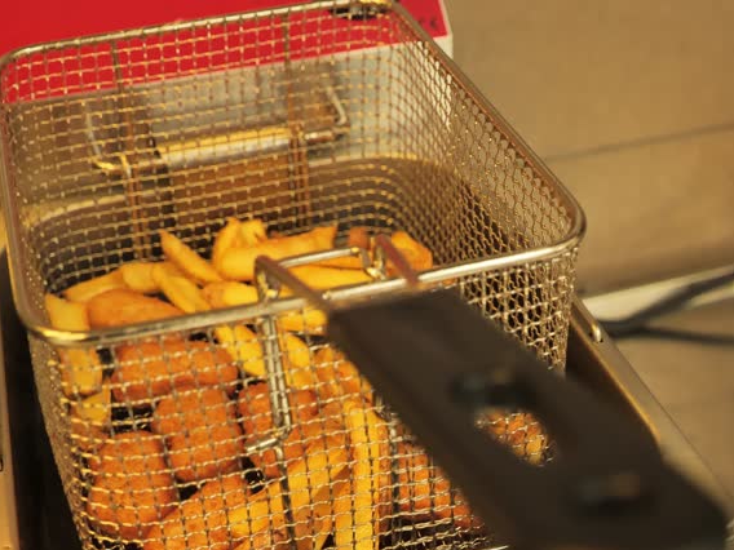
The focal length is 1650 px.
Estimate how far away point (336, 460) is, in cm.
65.3
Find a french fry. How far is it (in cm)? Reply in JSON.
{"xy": [361, 488], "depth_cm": 65.2}
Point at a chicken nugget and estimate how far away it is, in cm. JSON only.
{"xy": [168, 368], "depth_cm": 62.2}
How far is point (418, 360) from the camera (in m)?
0.502
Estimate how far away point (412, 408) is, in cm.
49.1
